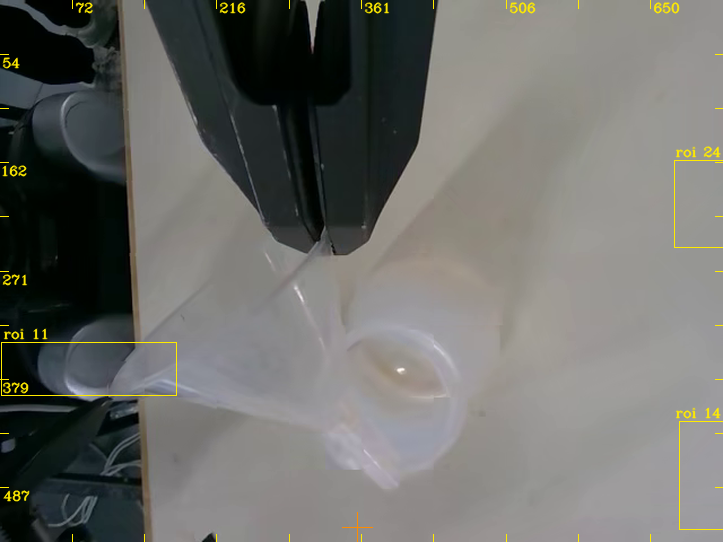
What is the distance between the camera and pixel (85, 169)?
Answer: 50.0 centimetres
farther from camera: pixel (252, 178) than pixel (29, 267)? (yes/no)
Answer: no
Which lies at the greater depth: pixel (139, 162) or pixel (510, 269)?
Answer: pixel (139, 162)
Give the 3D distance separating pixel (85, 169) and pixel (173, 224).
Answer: 28.1 centimetres
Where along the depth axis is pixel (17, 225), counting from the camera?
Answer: 46.3 centimetres
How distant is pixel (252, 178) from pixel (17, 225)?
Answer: 52.8 centimetres
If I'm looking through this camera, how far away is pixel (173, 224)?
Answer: 30.5 centimetres
